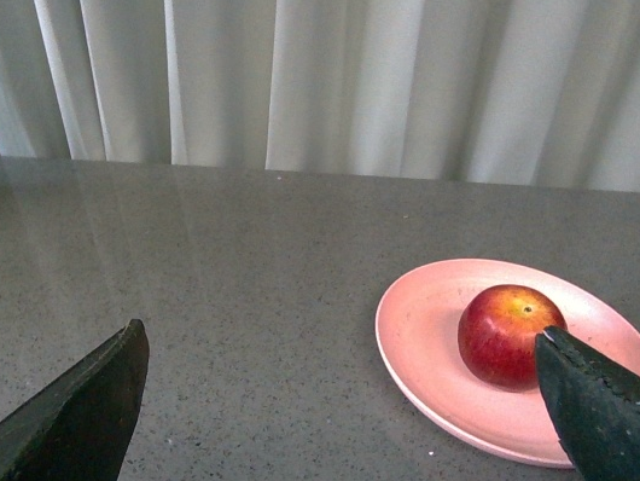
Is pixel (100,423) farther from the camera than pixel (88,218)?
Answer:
No.
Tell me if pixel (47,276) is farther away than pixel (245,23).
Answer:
No.
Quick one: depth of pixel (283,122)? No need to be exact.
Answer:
704 mm.
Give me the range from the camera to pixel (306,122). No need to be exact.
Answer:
711 mm.
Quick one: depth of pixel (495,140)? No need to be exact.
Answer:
701 mm.
